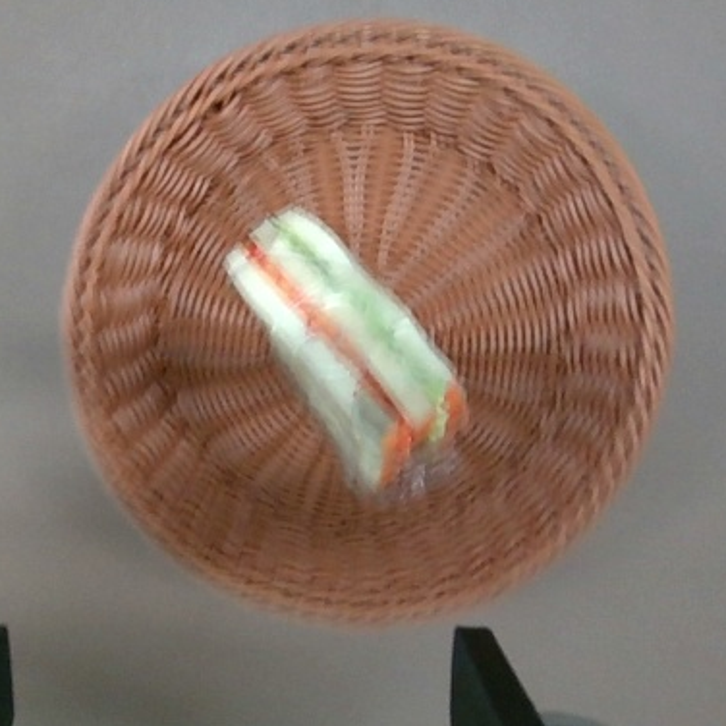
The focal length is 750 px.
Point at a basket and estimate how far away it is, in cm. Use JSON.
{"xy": [155, 448], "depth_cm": 40.5}
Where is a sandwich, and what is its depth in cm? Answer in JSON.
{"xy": [350, 352], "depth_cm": 31.7}
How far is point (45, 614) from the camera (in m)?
0.466
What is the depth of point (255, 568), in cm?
40.1
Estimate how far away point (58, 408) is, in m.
0.433
